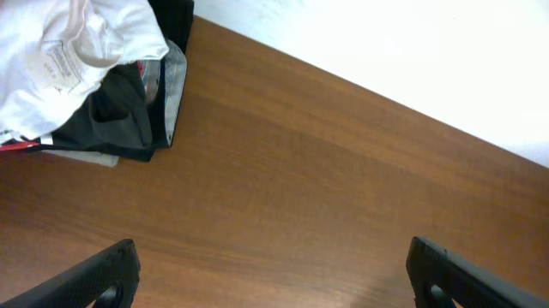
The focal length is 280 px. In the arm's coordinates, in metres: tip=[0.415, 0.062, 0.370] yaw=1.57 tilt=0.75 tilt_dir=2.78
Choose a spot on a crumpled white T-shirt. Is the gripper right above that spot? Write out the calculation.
Crumpled white T-shirt: at (73, 43)
Going straight down, the gripper lands at: (202, 227)
Error right in the image ≈ -0.165 m
Error up in the image ≈ 0.205 m
Image right, in the arm's axes = (cos(yaw), sin(yaw)) = (cos(1.57), sin(1.57)) = (0.001, 1.000)
Image up, in the arm's axes = (-sin(yaw), cos(yaw)) = (-1.000, 0.001)
Move = error right · image right + error up · image up = -0.165 · (0.001, 1.000) + 0.205 · (-1.000, 0.001) = (-0.205, -0.165) m
New position = tip + move = (0.415, 0.062) + (-0.205, -0.165) = (0.210, -0.103) m
Length of the move = √((-0.205)² + (-0.165)²) = 0.263 m
Lined up (within 0.02 m)? 0.263 ≥ 0.02, so no
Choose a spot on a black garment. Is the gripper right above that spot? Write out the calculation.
Black garment: at (129, 119)
Going straight down, the gripper lands at: (202, 227)
Error right in the image ≈ -0.103 m
Error up in the image ≈ 0.130 m
Image right, in the arm's axes = (cos(yaw), sin(yaw)) = (cos(1.57), sin(1.57)) = (0.001, 1.000)
Image up, in the arm's axes = (-sin(yaw), cos(yaw)) = (-1.000, 0.001)
Move = error right · image right + error up · image up = -0.103 · (0.001, 1.000) + 0.130 · (-1.000, 0.001) = (-0.130, -0.103) m
New position = tip + move = (0.415, 0.062) + (-0.130, -0.103) = (0.285, -0.041) m
Length of the move = √((-0.130)² + (-0.103)²) = 0.166 m
Lined up (within 0.02 m)? 0.166 ≥ 0.02, so no
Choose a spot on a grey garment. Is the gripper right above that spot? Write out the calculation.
Grey garment: at (176, 86)
Going straight down, the gripper lands at: (202, 227)
Error right in the image ≈ -0.058 m
Error up in the image ≈ 0.222 m
Image right, in the arm's axes = (cos(yaw), sin(yaw)) = (cos(1.57), sin(1.57)) = (0.001, 1.000)
Image up, in the arm's axes = (-sin(yaw), cos(yaw)) = (-1.000, 0.001)
Move = error right · image right + error up · image up = -0.058 · (0.001, 1.000) + 0.222 · (-1.000, 0.001) = (-0.222, -0.058) m
New position = tip + move = (0.415, 0.062) + (-0.222, -0.058) = (0.193, 0.004) m
Length of the move = √((-0.222)² + (-0.058)²) = 0.229 m
Lined up (within 0.02 m)? 0.229 ≥ 0.02, so no
